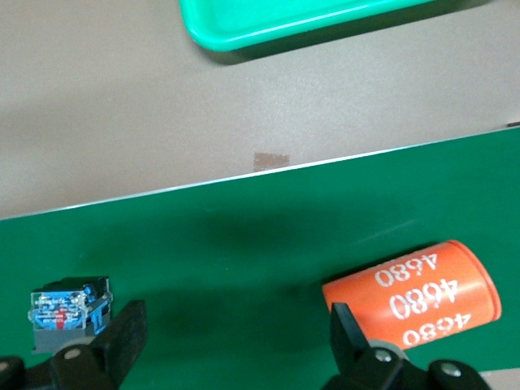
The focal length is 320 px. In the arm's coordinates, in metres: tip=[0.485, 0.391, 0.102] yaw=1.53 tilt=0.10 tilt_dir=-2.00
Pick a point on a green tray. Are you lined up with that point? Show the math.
Green tray: at (221, 24)
Going straight down, the gripper lands at: (249, 284)
Gap right in the picture ≈ -0.028 m
Gap up in the picture ≈ 0.189 m
Picture right, in the arm's axes = (cos(yaw), sin(yaw)) = (cos(1.53), sin(1.53)) = (0.041, 0.999)
Picture up, in the arm's axes = (-sin(yaw), cos(yaw)) = (-0.999, 0.041)
Move = gap right × picture right + gap up × picture up = -0.028 × (0.041, 0.999) + 0.189 × (-0.999, 0.041) = (-0.190, -0.020) m
Goal = tip + move = (0.485, 0.391) + (-0.190, -0.020) = (0.295, 0.371) m
Length of the move = √((-0.190)² + (-0.020)²) = 0.191 m
Lined up (within 0.02 m)? 0.191 ≥ 0.02, so no
